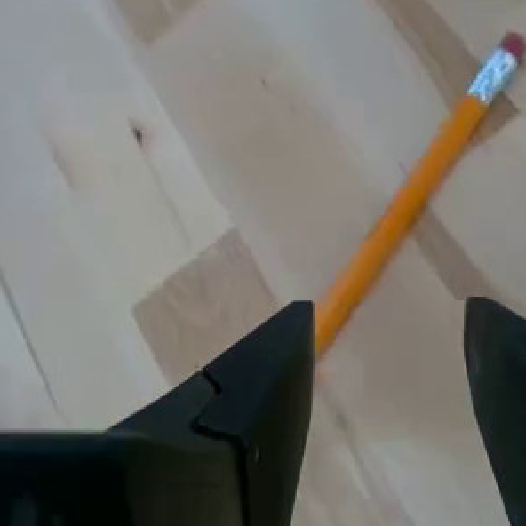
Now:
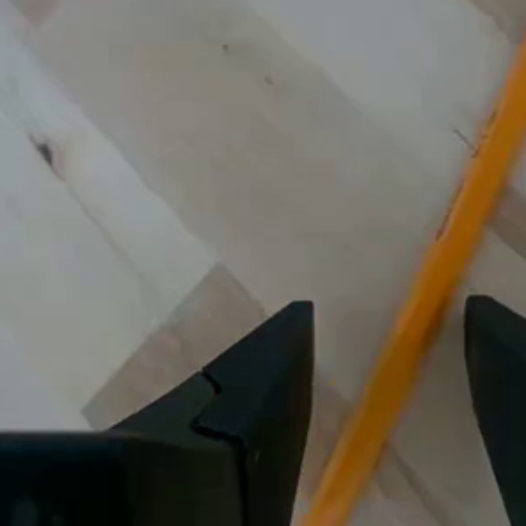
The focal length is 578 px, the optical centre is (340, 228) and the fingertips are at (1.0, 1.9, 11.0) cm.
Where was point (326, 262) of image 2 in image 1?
[302, 239]
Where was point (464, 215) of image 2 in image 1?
[393, 224]
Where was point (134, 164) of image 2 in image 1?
[192, 153]
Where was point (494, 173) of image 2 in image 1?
[416, 199]
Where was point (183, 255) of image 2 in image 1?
[212, 218]
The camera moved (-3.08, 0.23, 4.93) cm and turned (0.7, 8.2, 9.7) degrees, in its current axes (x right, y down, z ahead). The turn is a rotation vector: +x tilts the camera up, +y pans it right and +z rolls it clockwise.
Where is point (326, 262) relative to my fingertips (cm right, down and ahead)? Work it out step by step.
Match in image 1: (302, 239)
Lens distortion: small
With the camera's turn undone = (302, 239) rotated by (-0.7, -8.2, -9.7) degrees = (221, 260)
Shift in x = 221 - 326 = -105 px
Pixels from centre = 221 - 340 = -119 px
Depth = (focal length * move right - pixels from centre * move ahead) / shift = (578 * (-3.08) - (-119) * 4.93) / (-105) = (-1780.24 - (-586.67)) / (-105) = -1193.57 / (-105) = 11.4 cm
Right of the camera = (x - centre x) * depth / focal length = (326 - 340) * 11.4 / 578 = -0.3 cm
Down from the camera = (y - centre y) * depth / focal length = (262 - 228) * 11.4 / 578 = 0.7 cm
From the fingertips = (right, down, depth) - fingertips = (-0.3, 0.7, 11.4) - (1.0, 1.9, 11.0) = (-1.3, -1.2, 0.4) cm
Between the fingers? maybe
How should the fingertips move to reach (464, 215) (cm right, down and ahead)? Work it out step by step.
Match in image 1: (393, 224)
Lens distortion: small
With the camera's turn undone = (393, 224) rotated by (-0.7, -8.2, -9.7) degrees = (310, 229)
Shift in x = 310 - 464 = -154 px
Pixels from centre = 310 - 340 = -30 px
Depth = (focal length * move right - pixels from centre * move ahead) / shift = (578 * (-3.08) - (-30) * 4.93) / (-154) = (-1780.24 - (-147.9)) / (-154) = -1632.34 / (-154) = 10.6 cm
Right of the camera = (x - centre x) * depth / focal length = (464 - 340) * 10.6 / 578 = 2.3 cm
Down from the camera = (y - centre y) * depth / focal length = (215 - 228) * 10.6 / 578 = -0.2 cm
From the fingertips = (right, down, depth) - fingertips = (2.3, -0.2, 10.6) - (1.0, 1.9, 11.0) = (1.3, -2.1, -0.4) cm
Between the fingers? no
